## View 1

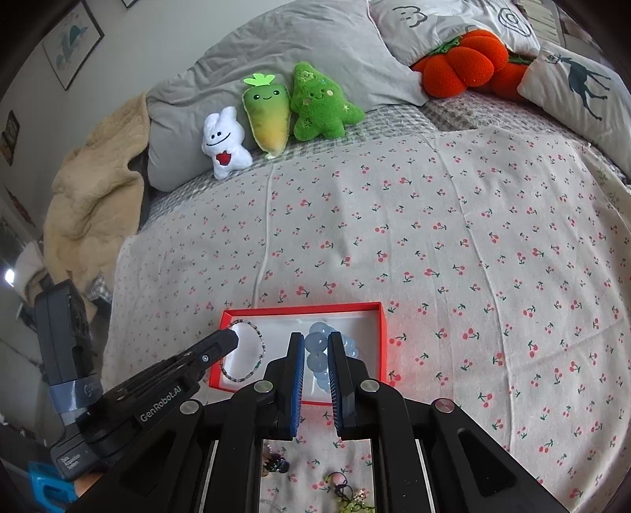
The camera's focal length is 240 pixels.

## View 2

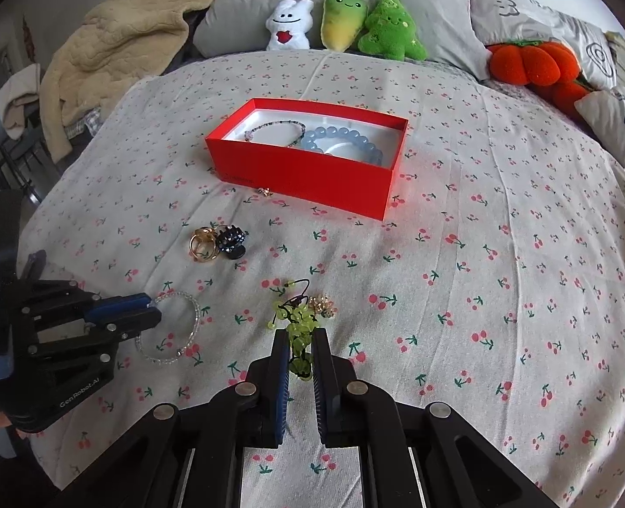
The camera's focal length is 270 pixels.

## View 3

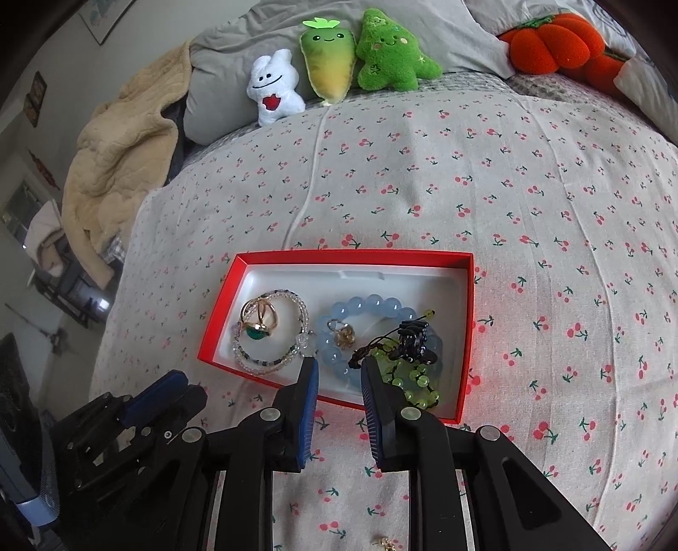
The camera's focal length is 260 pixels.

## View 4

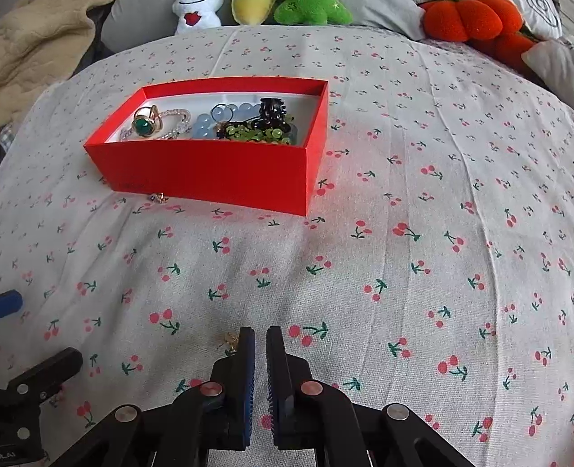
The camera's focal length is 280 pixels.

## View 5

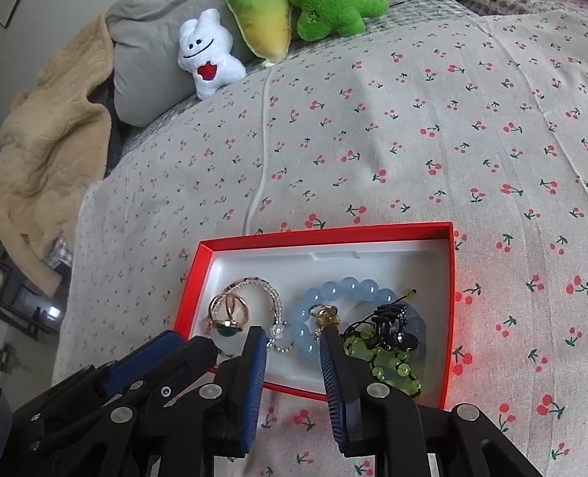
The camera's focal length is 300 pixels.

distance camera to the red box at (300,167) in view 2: 216 mm
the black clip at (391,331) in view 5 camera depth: 121 mm
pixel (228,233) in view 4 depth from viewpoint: 169 mm
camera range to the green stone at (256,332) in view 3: 171 mm
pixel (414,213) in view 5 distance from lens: 198 mm
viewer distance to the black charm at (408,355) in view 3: 125 mm
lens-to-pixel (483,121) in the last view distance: 212 mm
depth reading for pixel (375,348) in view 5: 133 mm
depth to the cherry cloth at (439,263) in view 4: 147 mm
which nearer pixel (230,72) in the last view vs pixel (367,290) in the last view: pixel (367,290) in the last view
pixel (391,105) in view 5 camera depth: 254 mm
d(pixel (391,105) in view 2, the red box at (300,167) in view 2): 223 mm
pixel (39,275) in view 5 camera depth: 868 mm
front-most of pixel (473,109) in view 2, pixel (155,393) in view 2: pixel (155,393) in view 2
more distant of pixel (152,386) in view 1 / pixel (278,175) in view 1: pixel (278,175) in view 1
